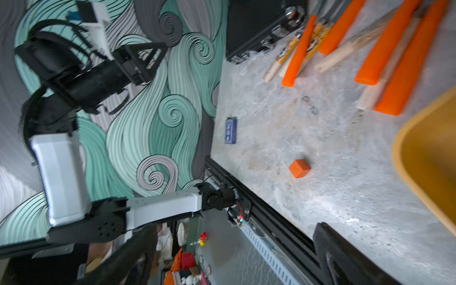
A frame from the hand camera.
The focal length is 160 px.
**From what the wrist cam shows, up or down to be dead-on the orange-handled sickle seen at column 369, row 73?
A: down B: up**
B: up

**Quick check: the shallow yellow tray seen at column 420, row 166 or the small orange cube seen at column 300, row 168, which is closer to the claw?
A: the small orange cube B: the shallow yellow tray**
B: the shallow yellow tray

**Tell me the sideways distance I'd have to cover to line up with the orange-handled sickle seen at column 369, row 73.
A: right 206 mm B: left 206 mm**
A: right 206 mm

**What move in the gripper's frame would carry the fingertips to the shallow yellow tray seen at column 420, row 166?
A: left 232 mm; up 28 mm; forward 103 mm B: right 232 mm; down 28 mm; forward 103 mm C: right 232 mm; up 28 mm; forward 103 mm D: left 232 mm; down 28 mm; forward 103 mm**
B: right 232 mm; down 28 mm; forward 103 mm

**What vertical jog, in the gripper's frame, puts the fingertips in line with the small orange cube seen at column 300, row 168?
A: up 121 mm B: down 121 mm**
B: down 121 mm

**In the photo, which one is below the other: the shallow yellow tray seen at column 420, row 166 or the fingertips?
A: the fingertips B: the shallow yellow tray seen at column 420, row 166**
A: the fingertips

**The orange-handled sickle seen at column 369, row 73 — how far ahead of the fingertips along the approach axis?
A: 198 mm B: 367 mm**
A: 198 mm

